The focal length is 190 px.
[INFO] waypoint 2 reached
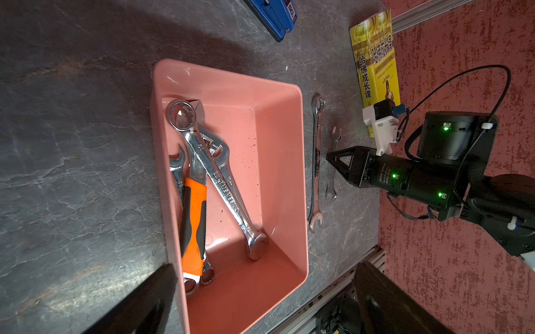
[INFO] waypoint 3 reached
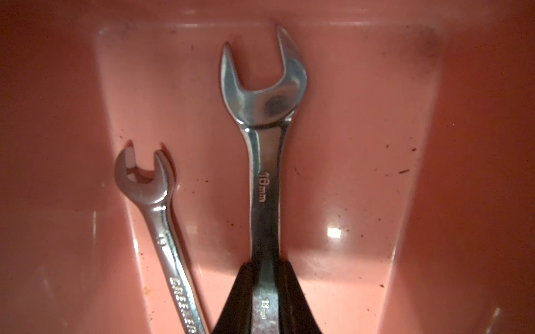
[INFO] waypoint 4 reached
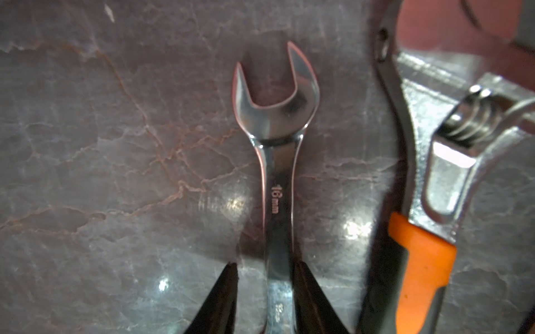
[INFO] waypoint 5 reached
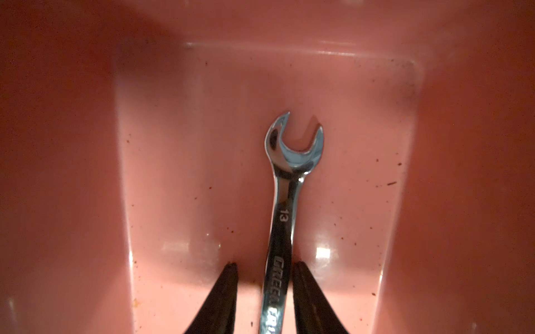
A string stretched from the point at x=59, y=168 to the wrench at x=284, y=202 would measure three inches.
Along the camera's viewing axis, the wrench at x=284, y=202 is four inches out.
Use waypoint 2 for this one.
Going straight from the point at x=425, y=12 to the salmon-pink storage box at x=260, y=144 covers twenty-eight inches.
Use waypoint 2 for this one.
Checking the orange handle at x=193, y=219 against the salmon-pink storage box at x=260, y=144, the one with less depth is the orange handle.
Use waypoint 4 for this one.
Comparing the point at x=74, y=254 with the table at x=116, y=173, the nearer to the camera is the table at x=116, y=173.
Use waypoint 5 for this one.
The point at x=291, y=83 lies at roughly three inches from the camera.
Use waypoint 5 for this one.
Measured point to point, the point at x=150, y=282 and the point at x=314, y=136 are four inches apart.
